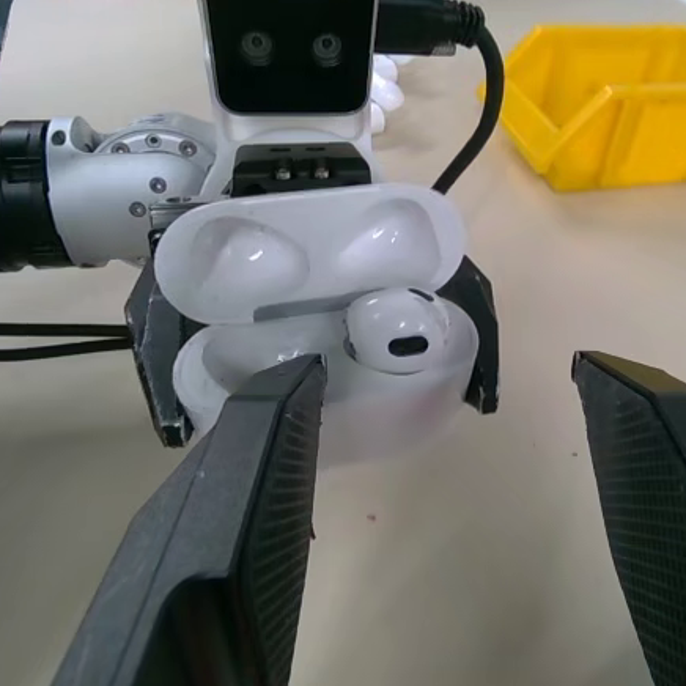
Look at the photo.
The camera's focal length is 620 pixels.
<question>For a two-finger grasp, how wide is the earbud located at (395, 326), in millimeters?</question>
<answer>roughly 18 millimeters</answer>
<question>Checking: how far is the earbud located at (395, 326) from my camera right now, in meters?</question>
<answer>It's about 0.105 meters away.</answer>
